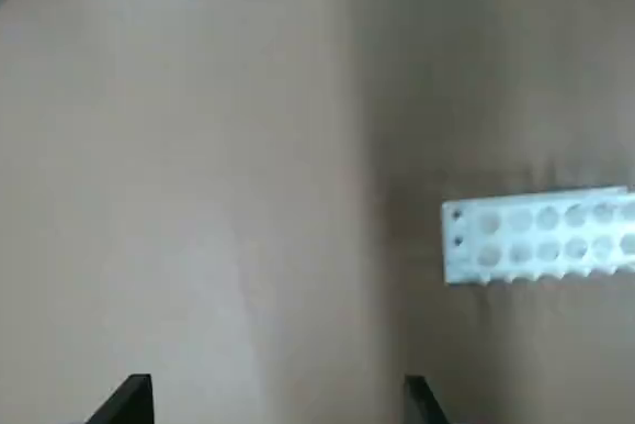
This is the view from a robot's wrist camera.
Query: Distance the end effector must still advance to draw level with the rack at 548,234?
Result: Counting only the direction the gripper points, the rack at 548,234 is ahead of the jaw tips by 28.6 centimetres.
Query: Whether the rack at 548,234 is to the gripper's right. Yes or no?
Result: Yes
